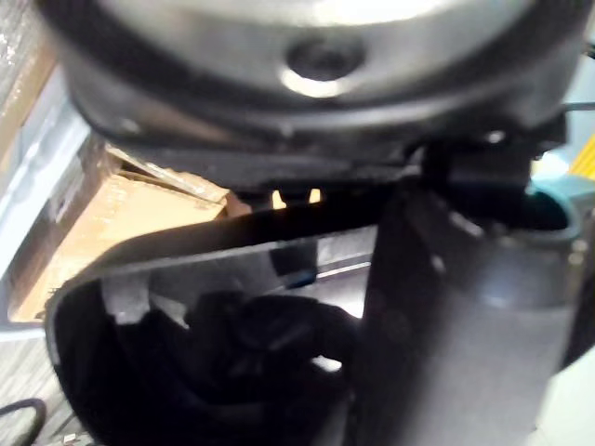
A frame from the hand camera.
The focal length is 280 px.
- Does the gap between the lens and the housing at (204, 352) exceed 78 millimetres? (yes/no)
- Yes
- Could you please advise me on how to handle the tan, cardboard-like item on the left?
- Please hold it gently by its edges and avoid squeezing it, as it looks as though it could bend or crush.
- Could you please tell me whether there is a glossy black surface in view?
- Yes, there is a glossy black surface in view.
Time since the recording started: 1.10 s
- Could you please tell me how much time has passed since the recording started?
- 1.10 s have passed since the recording started.
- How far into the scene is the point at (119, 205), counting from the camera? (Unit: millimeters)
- Approximately 311 millimetres
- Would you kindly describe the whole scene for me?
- Dark, shiny parts fill most of this close-up view, including a rounded piece across the top and a hollow, curved shape below it. A tan, cardboard-like surface shows on the left, and there are small patches of teal and yellow at the right edge. Parts of the picture are blurry and some areas are brightly lit.
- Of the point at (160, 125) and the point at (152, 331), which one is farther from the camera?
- The point at (152, 331)
